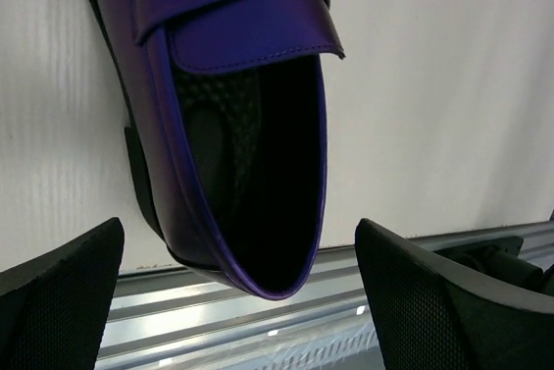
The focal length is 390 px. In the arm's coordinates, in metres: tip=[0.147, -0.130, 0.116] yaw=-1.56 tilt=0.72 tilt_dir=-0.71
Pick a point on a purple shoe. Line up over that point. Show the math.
Purple shoe: at (217, 31)
Where the gripper would land: (212, 209)
Gap right in the image: about 0.006 m
Gap up in the image: about 0.072 m
Image right, in the arm's axes = (cos(yaw), sin(yaw)) = (cos(-1.56), sin(-1.56)) = (0.011, -1.000)
Image up, in the arm's axes = (-sin(yaw), cos(yaw)) = (1.000, 0.011)
Move = gap right * image right + gap up * image up = 0.006 * (0.011, -1.000) + 0.072 * (1.000, 0.011) = (0.072, -0.005) m
New position = tip + move = (0.147, -0.130) + (0.072, -0.005) = (0.219, -0.135) m
Distance to move = sqrt(0.072^2 + (-0.005)^2) = 0.072 m
Lined up before the move (within 0.02 m)? 0.072 >= 0.02, so no
